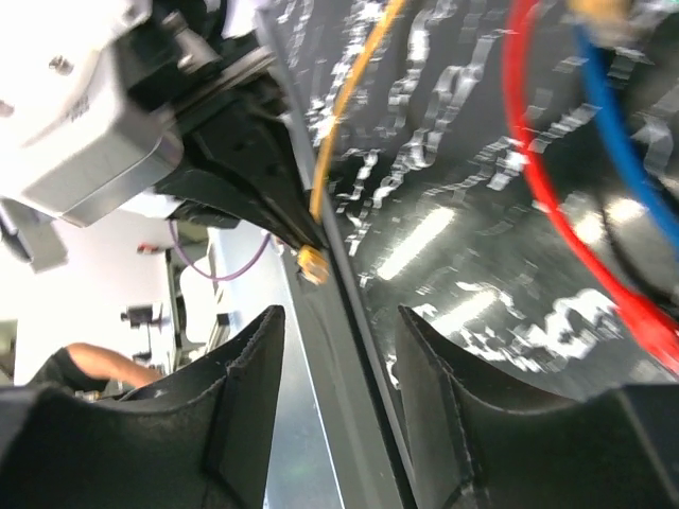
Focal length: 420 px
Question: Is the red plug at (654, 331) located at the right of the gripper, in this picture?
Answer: Yes

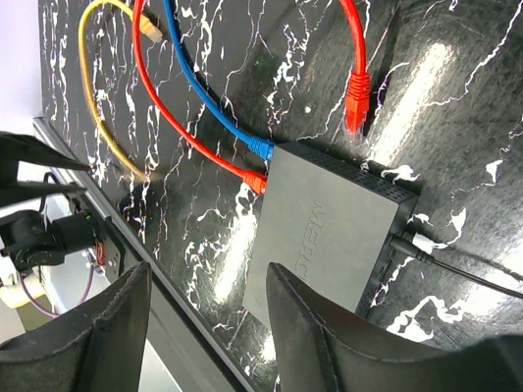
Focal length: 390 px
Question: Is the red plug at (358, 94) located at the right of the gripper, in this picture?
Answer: Yes

